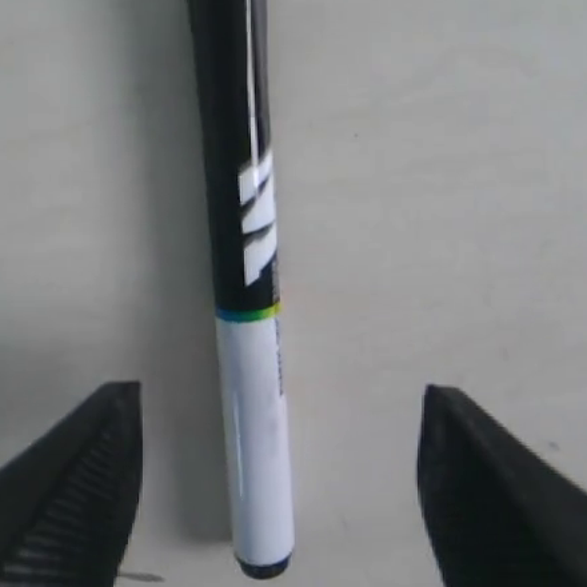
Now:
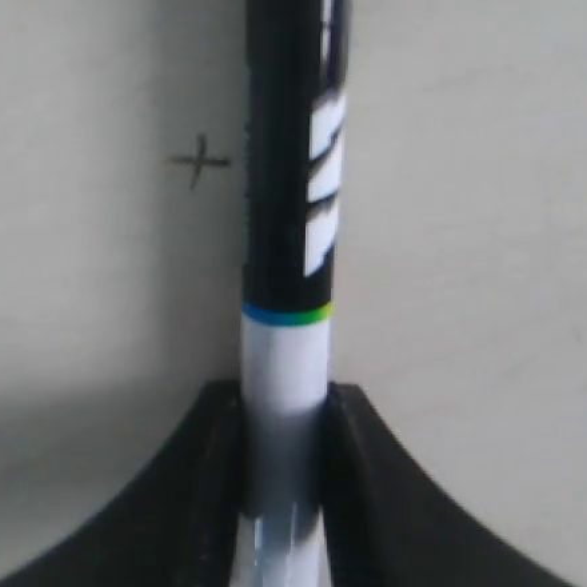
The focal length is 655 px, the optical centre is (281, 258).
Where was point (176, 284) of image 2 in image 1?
[205, 291]
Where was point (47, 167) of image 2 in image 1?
[122, 199]
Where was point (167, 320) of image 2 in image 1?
[195, 318]
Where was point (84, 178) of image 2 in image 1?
[148, 208]
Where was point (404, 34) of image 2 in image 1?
[380, 126]
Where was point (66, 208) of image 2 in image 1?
[131, 229]
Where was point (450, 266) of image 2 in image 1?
[404, 290]
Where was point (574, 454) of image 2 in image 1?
hidden
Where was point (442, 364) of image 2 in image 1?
[395, 364]
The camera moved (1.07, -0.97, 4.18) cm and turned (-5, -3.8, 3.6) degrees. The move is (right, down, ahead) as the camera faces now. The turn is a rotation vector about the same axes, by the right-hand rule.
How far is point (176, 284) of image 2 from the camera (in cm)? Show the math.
In image 1: (205, 291)
Lens distortion: small
Without the rotation = (205, 291) rotated by (5, 3.8, -3.6) degrees = (249, 237)
Disparity in x = 249 - 176 = 73 px
Pixels from centre = 249 - 281 = -32 px
Depth = (focal length * move right - pixels from centre * move ahead) / disparity = (655 * 1.07 - (-32) * 4.18) / 73 = (700.85 - (-133.76)) / 73 = 834.61 / 73 = 11.4 cm
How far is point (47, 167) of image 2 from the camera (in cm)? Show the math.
In image 1: (122, 199)
Lens distortion: small
Without the rotation = (122, 199) rotated by (5, 3.8, -3.6) degrees = (161, 151)
Disparity in x = 161 - 47 = 114 px
Pixels from centre = 161 - 281 = -120 px
Depth = (focal length * move right - pixels from centre * move ahead) / disparity = (655 * 1.07 - (-120) * 4.18) / 114 = (700.85 - (-501.6)) / 114 = 1202.45 / 114 = 10.5 cm
